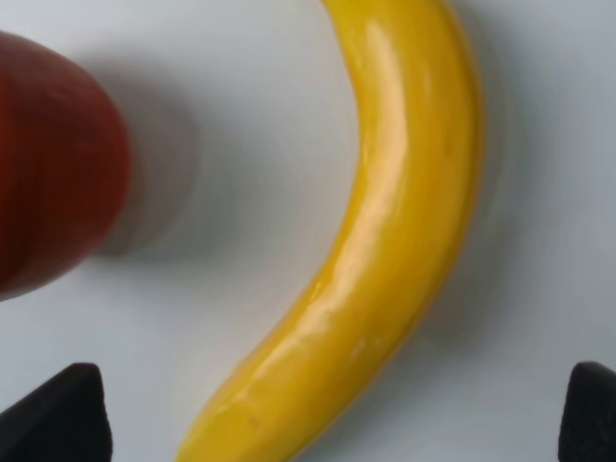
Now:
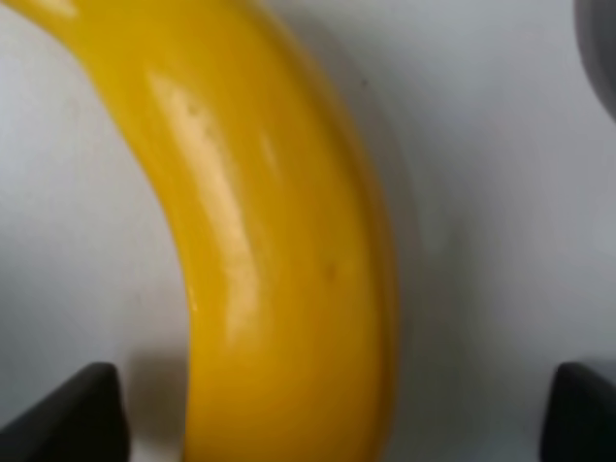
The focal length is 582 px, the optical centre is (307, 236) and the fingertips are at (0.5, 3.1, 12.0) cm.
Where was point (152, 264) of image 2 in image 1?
[312, 129]
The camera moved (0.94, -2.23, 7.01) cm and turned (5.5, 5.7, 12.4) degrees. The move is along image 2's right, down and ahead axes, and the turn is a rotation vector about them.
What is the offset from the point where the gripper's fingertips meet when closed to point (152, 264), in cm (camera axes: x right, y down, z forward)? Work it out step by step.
Same point in image 1: (312, 129)
Lens distortion: small
Without the rotation = (312, 129) rotated by (-5.5, -5.7, -12.4) degrees = (238, 193)
Shift in x = 238 - 152 = 86 px
Pixels from centre = 238 - 307 = -69 px
Depth = (focal length * move right - pixels from centre * move ahead) / shift = (582 * 0.94 - (-69) * 7.01) / 86 = (547.08 - (-483.69)) / 86 = 1030.77 / 86 = 12.0 cm
Right of the camera = (x - centre x) * depth / focal length = (152 - 307) * 12.0 / 582 = -3.2 cm
Down from the camera = (y - centre y) * depth / focal length = (264 - 236) * 12.0 / 582 = 0.6 cm
From the fingertips = (right, down, depth) - fingertips = (-3.2, 0.6, 12.0) - (0.5, 3.1, 12.0) = (-3.7, -2.5, 0.0) cm
Between the fingers? no
